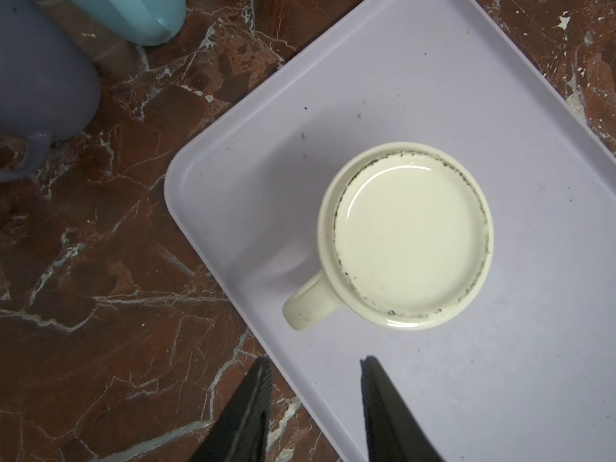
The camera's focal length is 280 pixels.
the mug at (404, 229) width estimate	7.7 cm
